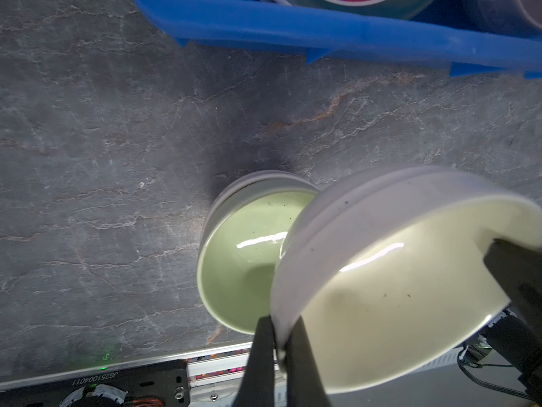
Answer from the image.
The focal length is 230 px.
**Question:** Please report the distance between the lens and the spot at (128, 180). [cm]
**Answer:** ~20.7 cm

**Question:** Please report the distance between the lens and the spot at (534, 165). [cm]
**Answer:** ~30.1 cm

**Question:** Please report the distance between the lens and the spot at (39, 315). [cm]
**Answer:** ~23.3 cm

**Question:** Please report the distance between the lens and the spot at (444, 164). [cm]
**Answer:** ~27.0 cm

